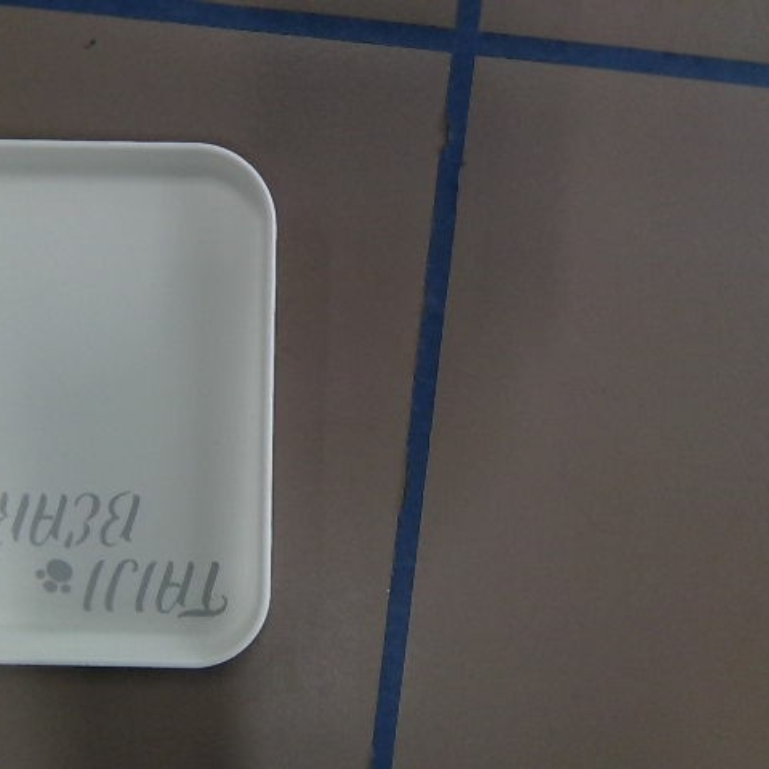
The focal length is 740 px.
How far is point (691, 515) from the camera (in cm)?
33.3
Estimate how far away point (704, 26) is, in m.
0.319
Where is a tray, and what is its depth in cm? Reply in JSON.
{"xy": [37, 319], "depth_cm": 32.4}
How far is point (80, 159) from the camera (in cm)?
31.7
